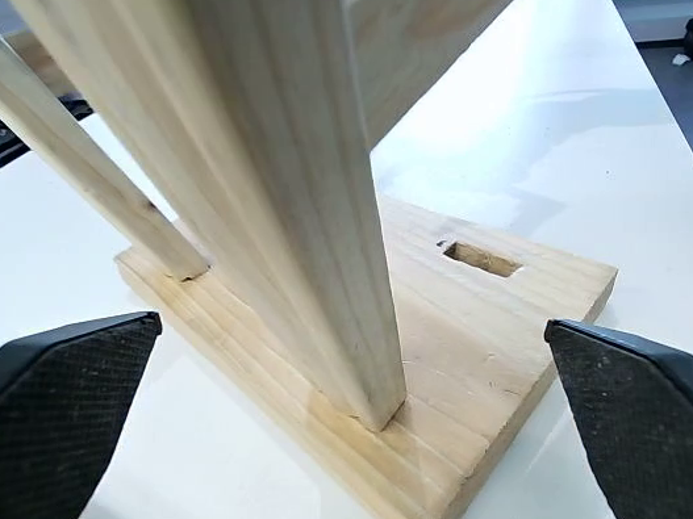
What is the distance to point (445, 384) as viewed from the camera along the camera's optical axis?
135 millimetres

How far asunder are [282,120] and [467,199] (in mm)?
232

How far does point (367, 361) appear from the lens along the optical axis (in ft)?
0.327

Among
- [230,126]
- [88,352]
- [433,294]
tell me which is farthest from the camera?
[433,294]

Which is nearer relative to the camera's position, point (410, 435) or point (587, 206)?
point (410, 435)

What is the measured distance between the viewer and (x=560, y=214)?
0.767ft

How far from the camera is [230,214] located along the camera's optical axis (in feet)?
0.237

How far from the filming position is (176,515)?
0.463ft

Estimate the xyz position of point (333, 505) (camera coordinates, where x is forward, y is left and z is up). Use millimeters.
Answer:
(132, 5, -85)

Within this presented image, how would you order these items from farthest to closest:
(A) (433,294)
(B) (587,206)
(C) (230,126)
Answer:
(B) (587,206) > (A) (433,294) > (C) (230,126)

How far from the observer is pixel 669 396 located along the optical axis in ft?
0.187

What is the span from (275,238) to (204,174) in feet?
0.048

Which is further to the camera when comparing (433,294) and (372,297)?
(433,294)

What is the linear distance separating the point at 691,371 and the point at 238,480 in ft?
0.476

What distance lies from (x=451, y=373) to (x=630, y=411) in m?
0.076

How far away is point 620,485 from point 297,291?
68mm

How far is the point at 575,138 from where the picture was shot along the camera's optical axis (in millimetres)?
297

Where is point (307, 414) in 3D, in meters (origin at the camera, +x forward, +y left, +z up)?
(0.138, 0.014, -0.055)

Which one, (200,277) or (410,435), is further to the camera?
(200,277)

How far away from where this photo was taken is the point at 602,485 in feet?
0.233

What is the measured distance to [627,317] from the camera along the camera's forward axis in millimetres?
169

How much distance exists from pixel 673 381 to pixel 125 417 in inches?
4.02

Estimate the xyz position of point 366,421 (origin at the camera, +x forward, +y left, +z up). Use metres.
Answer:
(0.121, -0.006, -0.051)
